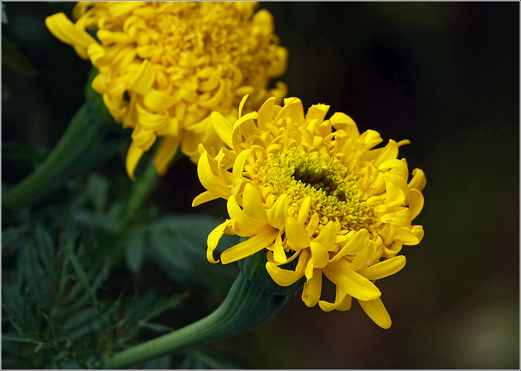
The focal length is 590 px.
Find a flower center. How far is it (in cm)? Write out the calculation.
Location: (318, 186)
Opposite edges: (264, 161), (372, 218)
Apparent size = sqrt((372 - 264)**2 + (218 - 161)**2) = 122 px
Physical size ~ 3.2 cm
Distance = focal length * physical size / apparent size = 590 * 3.2 / 122 = 15.5 cm
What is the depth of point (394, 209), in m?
0.15
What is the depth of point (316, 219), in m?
0.14
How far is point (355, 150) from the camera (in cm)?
16.3
